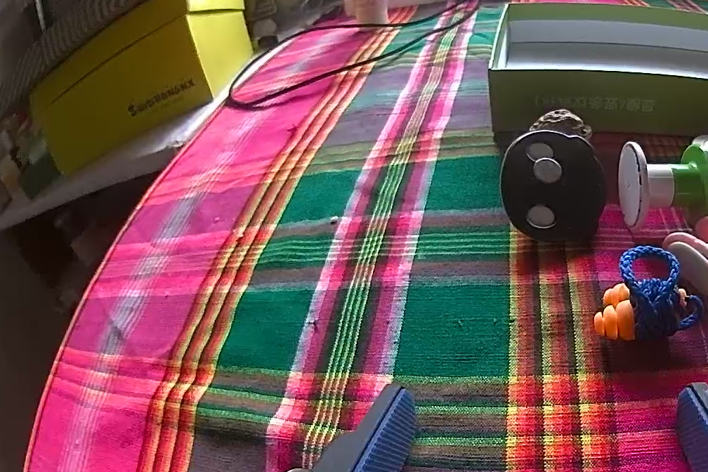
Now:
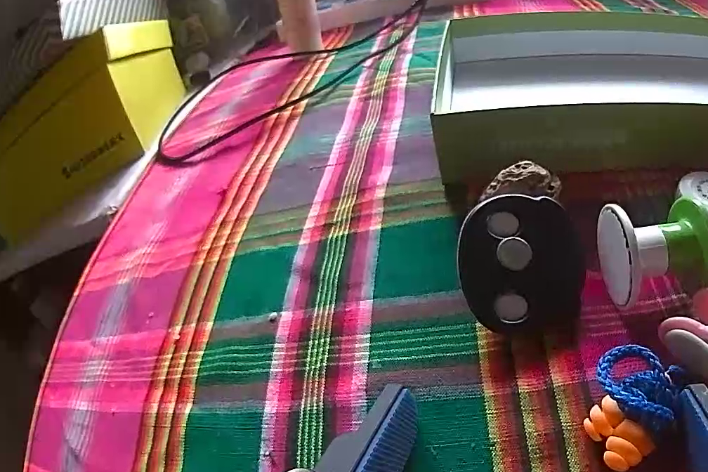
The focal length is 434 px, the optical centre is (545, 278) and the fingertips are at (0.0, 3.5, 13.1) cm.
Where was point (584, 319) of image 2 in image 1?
[600, 237]
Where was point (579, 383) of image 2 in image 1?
[591, 282]
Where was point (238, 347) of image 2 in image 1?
[298, 241]
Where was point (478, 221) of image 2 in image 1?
[519, 148]
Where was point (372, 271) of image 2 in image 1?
[426, 191]
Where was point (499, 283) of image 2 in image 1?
[532, 198]
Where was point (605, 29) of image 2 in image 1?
[648, 22]
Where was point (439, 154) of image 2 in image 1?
[492, 106]
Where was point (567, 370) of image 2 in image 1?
[582, 271]
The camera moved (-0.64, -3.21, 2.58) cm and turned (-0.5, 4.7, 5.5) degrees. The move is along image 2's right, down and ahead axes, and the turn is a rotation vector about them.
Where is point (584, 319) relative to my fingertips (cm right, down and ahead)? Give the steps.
In image 1: (600, 237)
Lens distortion: small
Corrected for the turn = (600, 237) rotated by (0.5, -4.7, -5.5) degrees = (560, 230)
Shift in y = 230 − 319 = -89 px
Pixels from centre = 230 − 278 = -48 px
Depth = (focal length × move down − pixels from centre × move ahead) / shift = (434 × (-3.21) − (-48) × 2.58) / (-89) = (-1393.14 − (-123.84)) / (-89) = -1269.3 / (-89) = 14.3 cm
Right of the camera = (x − centre x) × depth / focal length = (584 − 545) × 14.3 / 434 = 1.3 cm
Down from the camera = (y − centre y) × depth / focal length = (319 − 278) × 14.3 / 434 = 1.4 cm
From the fingertips = (right, down, depth) − fingertips = (1.3, 1.4, 14.3) − (0.0, 3.5, 13.1) = (1.3, -2.1, 1.2) cm
Is that point where the fingertips would close? no
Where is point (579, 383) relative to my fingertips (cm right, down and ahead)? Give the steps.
In image 1: (591, 282)
Lens distortion: small
Corrected for the turn = (591, 282) rotated by (0.5, -4.7, -5.5) degrees = (555, 276)
Shift in y = 276 − 383 = -107 px
Pixels from centre = 276 − 278 = -2 px
Depth = (focal length × move down − pixels from centre × move ahead) / shift = (434 × (-3.21) − (-2) × 2.58) / (-107) = (-1393.14 − (-5.16)) / (-107) = -1387.98 / (-107) = 13.0 cm
Right of the camera = (x − centre x) × depth / focal length = (579 − 545) × 13.0 / 434 = 1.0 cm
Down from the camera = (y − centre y) × depth / focal length = (383 − 278) × 13.0 / 434 = 3.1 cm
From the fingertips = (right, down, depth) − fingertips = (1.0, 3.1, 13.0) − (0.0, 3.5, 13.1) = (1.0, -0.4, -0.1) cm
Is that point where the fingertips would close? yes
